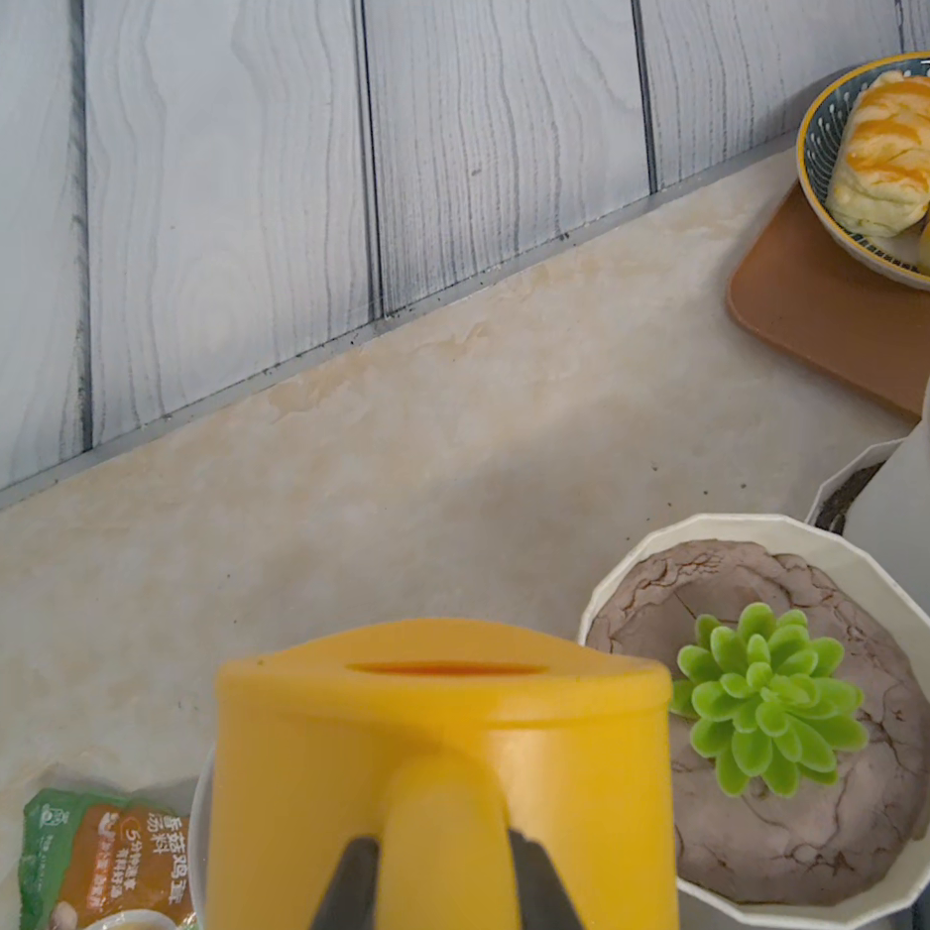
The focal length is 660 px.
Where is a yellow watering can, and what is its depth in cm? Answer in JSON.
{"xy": [444, 892], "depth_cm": 6.3}
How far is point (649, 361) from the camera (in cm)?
44.6
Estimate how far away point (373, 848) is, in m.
0.076
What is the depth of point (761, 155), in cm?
50.7
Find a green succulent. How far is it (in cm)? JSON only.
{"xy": [768, 710], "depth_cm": 23.4}
